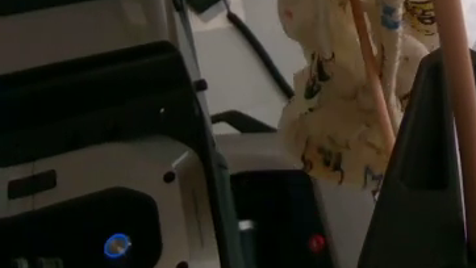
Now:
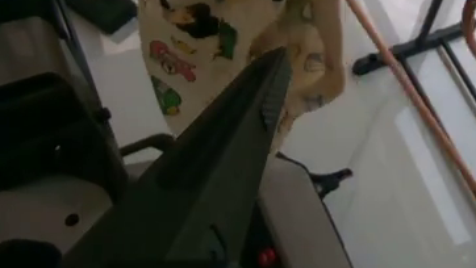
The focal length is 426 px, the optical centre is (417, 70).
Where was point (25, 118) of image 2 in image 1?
[140, 79]
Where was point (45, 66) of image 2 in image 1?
[162, 35]
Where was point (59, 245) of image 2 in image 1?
[156, 197]
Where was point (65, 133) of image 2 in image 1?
[169, 96]
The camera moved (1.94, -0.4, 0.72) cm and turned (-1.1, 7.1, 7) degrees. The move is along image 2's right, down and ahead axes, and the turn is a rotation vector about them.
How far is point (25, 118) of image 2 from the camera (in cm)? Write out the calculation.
In image 1: (140, 79)
Lens distortion: too large to triangulate
Depth ~ 26.9 cm
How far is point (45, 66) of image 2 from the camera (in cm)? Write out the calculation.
In image 1: (162, 35)
Lens distortion: too large to triangulate
Depth ~ 26.9 cm
